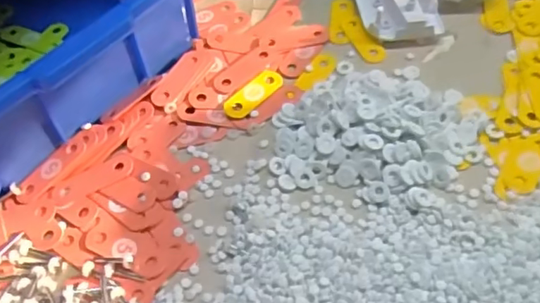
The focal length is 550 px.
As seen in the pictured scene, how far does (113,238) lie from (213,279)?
0.277 feet

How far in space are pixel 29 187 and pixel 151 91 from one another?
0.130 metres

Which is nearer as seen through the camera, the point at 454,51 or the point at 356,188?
the point at 356,188

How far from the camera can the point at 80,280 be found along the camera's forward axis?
395mm

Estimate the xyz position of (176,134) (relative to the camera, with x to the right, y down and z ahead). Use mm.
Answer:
(-80, -15, 475)

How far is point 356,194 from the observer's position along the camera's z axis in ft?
1.420

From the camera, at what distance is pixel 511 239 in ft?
1.301

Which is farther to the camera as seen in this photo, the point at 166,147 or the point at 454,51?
the point at 454,51

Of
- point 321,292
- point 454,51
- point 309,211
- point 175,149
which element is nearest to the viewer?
point 321,292

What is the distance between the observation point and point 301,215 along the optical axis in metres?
0.424

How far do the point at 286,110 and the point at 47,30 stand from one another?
26.9 cm

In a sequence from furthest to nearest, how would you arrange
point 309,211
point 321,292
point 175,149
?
point 175,149 → point 309,211 → point 321,292

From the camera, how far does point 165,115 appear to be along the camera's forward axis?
481mm

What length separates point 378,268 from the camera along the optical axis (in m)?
0.388

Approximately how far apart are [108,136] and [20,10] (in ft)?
0.735

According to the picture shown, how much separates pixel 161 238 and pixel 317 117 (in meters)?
0.157

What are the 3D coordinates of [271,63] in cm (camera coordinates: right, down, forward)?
(0.2, -8.1, 51.4)

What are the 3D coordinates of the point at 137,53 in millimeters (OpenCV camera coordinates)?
(-113, -84, 475)

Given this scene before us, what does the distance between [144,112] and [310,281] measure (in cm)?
20.9

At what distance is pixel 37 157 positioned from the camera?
45.5cm

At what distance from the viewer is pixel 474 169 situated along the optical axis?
43.9cm

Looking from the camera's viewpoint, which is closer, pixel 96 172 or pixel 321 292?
pixel 321 292

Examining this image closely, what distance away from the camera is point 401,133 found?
1.436ft
